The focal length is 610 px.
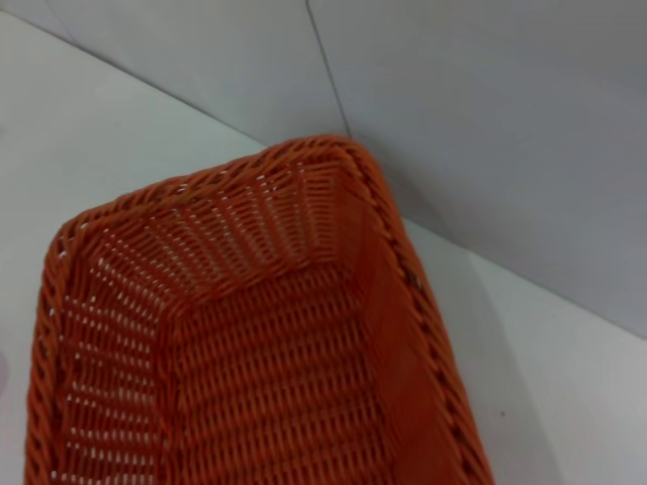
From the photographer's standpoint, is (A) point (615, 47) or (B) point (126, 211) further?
(B) point (126, 211)

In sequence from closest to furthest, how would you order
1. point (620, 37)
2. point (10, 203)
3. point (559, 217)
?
point (620, 37), point (559, 217), point (10, 203)

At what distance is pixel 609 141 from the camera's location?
0.794 ft

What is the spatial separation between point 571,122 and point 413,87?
0.270 feet

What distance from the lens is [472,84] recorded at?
26.9cm

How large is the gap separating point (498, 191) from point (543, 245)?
41mm

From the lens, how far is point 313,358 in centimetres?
37.7

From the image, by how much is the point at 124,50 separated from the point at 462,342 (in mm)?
397

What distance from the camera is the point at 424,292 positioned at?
0.294 meters

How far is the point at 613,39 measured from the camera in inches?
8.00

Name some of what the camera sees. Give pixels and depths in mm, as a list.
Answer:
- orange basket (262, 353): 385 mm

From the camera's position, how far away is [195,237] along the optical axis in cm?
37.4

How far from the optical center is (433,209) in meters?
0.388

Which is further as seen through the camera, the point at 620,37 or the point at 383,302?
the point at 383,302

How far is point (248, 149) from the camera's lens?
0.505m

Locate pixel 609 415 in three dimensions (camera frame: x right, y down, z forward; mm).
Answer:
(147, 90, 325)

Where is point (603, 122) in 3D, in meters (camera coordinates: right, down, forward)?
(0.104, -0.046, 0.236)

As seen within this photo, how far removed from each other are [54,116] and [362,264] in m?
0.385
